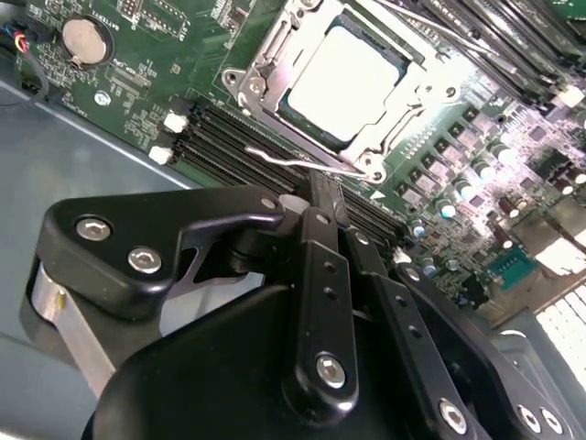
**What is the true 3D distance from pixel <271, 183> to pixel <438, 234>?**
I'd say 107 millimeters.

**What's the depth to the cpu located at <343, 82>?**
That's 171 millimeters.

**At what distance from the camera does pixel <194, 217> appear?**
91 millimeters from the camera.

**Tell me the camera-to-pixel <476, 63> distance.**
Around 170 millimeters.

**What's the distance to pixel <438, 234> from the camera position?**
Depth: 224 millimeters.

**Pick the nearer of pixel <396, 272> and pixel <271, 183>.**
Pixel <396, 272> is closer to the camera.

